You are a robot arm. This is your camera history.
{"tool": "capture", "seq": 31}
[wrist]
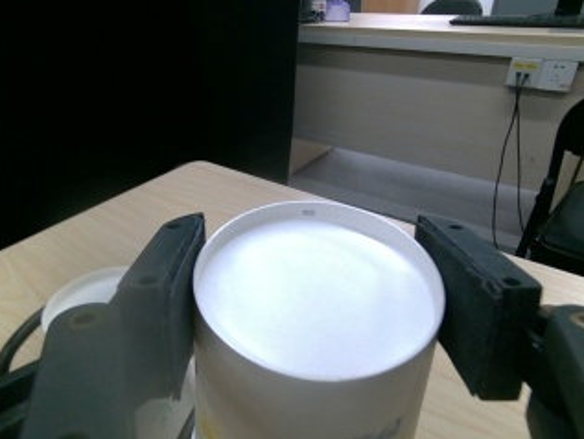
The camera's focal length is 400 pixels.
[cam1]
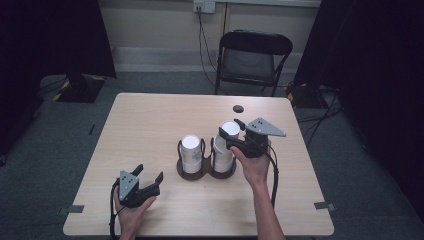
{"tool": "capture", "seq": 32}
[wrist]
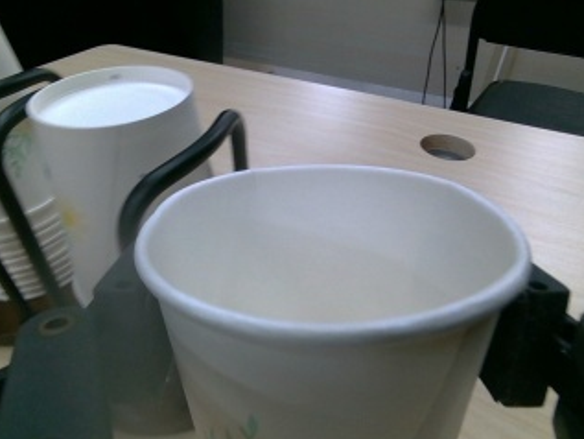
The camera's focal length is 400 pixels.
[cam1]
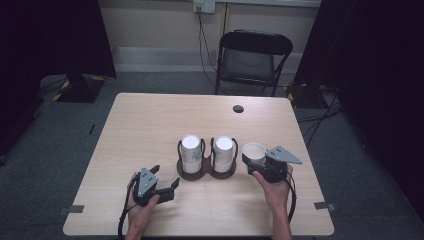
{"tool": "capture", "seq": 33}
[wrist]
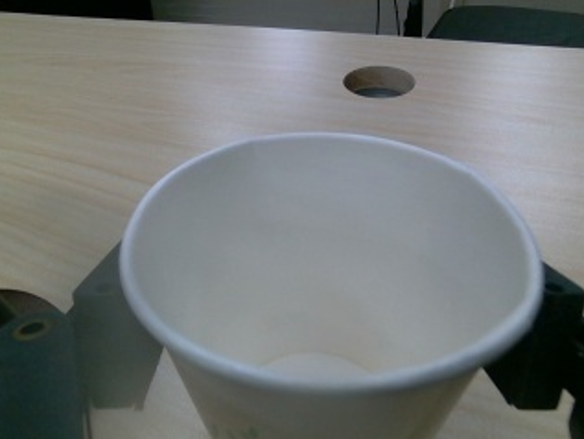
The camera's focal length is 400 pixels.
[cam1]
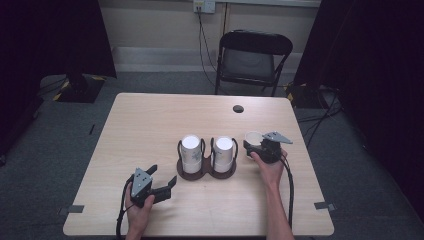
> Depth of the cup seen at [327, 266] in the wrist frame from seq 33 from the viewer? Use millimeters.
112 mm
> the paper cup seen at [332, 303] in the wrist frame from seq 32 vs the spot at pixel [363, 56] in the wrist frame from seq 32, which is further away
the spot at pixel [363, 56] in the wrist frame from seq 32
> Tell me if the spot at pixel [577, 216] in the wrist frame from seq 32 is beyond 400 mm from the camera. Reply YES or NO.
NO
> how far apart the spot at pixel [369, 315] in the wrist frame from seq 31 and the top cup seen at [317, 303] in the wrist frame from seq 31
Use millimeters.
10 mm
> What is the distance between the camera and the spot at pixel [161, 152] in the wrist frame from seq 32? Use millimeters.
124 mm
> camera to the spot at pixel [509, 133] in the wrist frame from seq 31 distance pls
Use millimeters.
1346 mm
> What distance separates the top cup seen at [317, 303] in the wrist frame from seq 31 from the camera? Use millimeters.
81 mm
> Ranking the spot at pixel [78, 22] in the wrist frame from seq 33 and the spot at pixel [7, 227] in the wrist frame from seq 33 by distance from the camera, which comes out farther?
the spot at pixel [78, 22] in the wrist frame from seq 33
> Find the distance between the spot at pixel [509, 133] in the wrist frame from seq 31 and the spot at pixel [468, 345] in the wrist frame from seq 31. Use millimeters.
1469 mm
